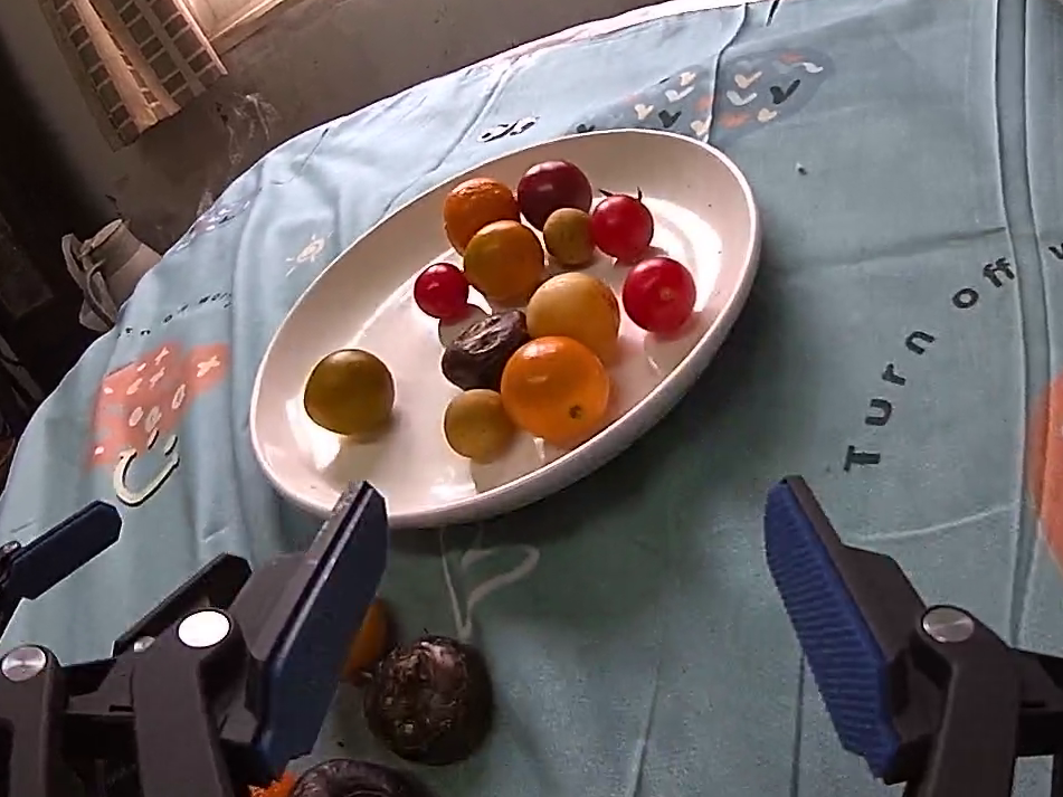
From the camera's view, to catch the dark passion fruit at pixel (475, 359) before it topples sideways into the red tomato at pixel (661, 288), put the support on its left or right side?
right
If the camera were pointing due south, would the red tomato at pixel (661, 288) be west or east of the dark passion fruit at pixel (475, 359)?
west
